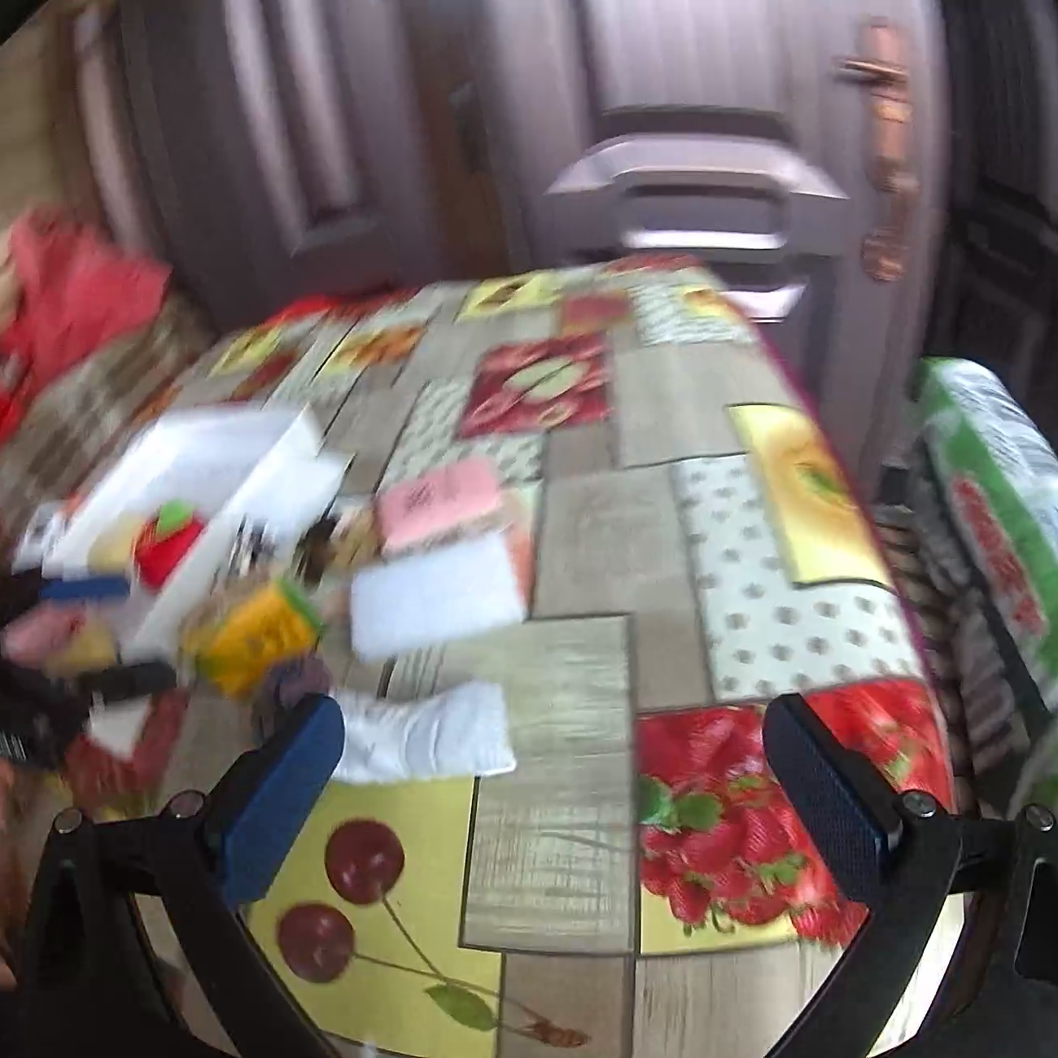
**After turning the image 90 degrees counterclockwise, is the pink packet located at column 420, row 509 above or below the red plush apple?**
above

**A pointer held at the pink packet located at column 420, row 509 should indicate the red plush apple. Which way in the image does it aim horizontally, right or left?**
left

